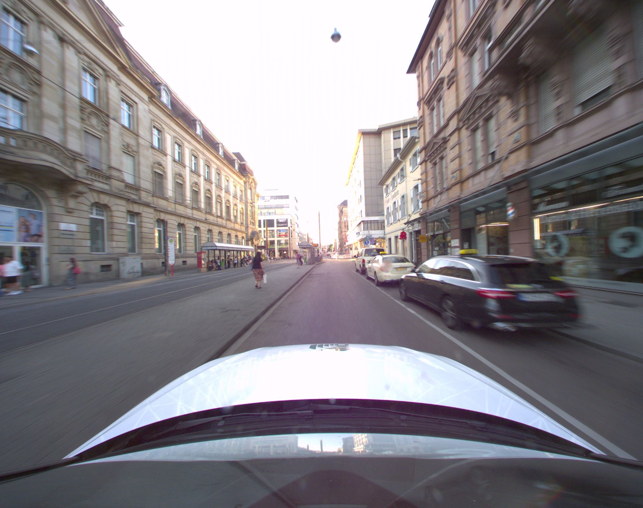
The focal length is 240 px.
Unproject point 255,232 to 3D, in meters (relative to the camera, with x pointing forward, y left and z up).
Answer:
(51.60, 15.05, 4.20)

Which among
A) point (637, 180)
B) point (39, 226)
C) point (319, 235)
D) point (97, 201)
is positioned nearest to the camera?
point (637, 180)

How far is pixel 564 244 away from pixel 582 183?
8.27ft

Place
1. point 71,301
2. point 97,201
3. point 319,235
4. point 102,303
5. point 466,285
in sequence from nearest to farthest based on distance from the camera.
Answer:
point 466,285 < point 102,303 < point 71,301 < point 97,201 < point 319,235

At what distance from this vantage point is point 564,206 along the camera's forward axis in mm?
7179

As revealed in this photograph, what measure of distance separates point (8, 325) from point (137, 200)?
17.9 metres

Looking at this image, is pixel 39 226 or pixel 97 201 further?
pixel 97 201

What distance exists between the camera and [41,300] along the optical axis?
8694mm

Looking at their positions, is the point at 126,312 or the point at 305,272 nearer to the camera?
the point at 126,312

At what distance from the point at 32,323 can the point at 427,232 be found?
18448mm

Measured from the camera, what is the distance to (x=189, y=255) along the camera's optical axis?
2891cm

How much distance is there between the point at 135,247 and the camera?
20.8 meters

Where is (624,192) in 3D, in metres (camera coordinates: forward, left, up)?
(5.71, -7.08, 1.41)

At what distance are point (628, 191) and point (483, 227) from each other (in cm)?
558

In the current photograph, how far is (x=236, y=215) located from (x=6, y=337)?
140 ft

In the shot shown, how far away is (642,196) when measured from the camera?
5.43 m

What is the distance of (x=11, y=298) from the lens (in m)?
9.82

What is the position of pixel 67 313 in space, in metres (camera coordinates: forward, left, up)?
(6.69, 7.17, -1.68)

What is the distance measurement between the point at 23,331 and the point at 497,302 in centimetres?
939

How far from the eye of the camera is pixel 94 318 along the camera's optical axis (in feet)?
19.9

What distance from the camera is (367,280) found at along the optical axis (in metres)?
13.3

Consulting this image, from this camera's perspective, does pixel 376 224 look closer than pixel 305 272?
No

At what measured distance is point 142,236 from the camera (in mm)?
21048
